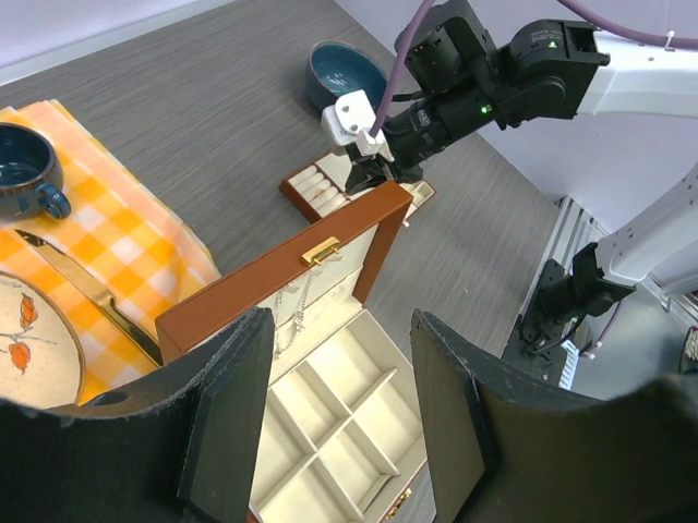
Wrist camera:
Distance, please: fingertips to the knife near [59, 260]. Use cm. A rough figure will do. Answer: 41 cm.
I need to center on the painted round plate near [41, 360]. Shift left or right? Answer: Left.
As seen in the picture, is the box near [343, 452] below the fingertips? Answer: Yep.
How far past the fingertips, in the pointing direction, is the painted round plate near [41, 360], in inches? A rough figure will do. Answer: 4 in.
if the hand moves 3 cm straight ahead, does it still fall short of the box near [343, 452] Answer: Yep.
